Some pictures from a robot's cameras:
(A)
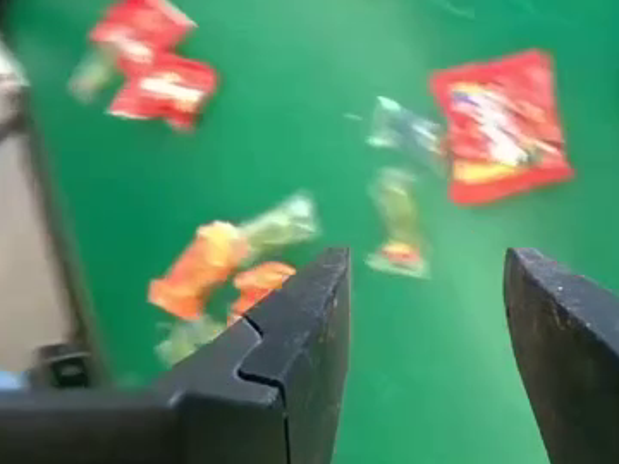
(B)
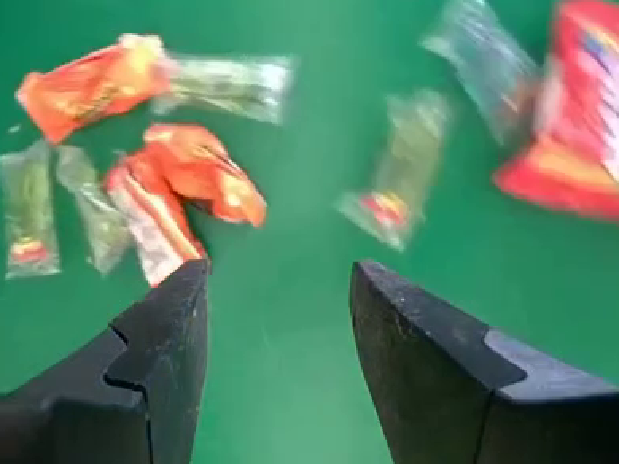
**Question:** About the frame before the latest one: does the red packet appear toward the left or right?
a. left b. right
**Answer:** b

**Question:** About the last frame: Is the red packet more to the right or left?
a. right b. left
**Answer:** b

